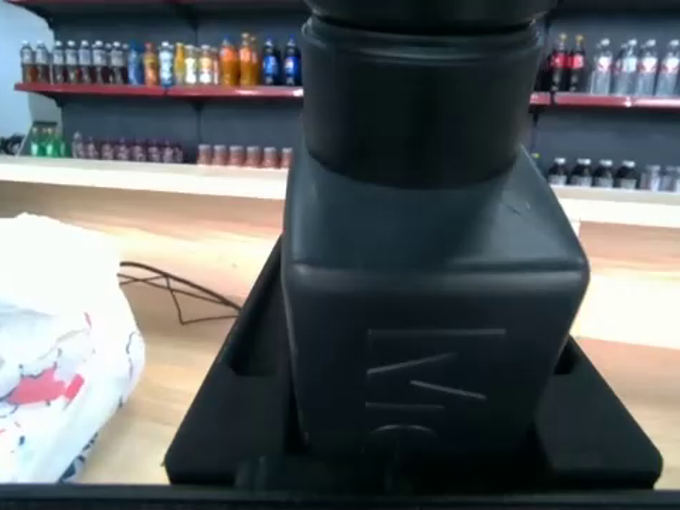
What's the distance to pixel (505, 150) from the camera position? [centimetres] Approx. 6.5 centimeters.
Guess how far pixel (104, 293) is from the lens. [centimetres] Approx. 37.1 centimeters.
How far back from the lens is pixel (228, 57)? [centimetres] Approx. 194.3 centimeters.
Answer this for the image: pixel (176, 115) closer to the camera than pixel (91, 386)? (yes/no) No.
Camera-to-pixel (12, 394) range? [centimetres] Approx. 39.5 centimeters.
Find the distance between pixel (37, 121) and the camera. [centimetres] Approx. 226.2 centimeters.
